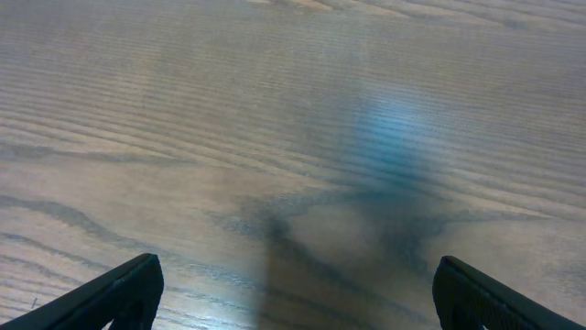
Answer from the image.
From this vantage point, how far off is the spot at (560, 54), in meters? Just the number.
0.257
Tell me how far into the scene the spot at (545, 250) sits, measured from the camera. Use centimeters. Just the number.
19.1
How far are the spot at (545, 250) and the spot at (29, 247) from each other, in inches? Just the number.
13.7
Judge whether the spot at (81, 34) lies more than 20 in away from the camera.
No
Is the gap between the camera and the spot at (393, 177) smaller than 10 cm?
No
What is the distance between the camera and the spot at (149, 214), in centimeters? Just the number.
21.2
